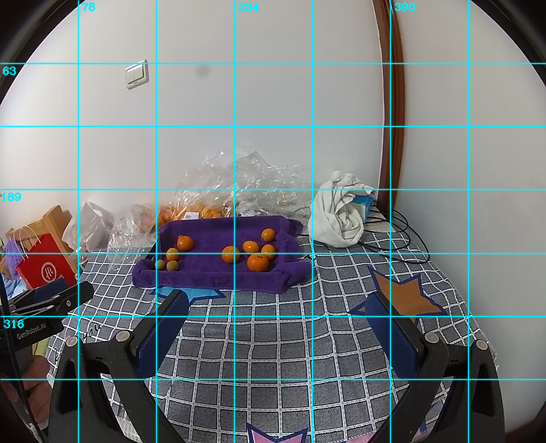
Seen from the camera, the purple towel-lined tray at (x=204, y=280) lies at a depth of 38.7 cm.
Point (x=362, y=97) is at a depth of 51.7 cm.
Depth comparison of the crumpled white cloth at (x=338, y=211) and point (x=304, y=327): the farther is the crumpled white cloth at (x=338, y=211).
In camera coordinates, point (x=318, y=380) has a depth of 23.6 cm.
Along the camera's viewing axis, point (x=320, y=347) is 27.8 cm out.
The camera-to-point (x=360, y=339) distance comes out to 28.1 cm.
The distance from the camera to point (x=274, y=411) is 20.5 cm.
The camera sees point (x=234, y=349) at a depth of 28.8 cm.
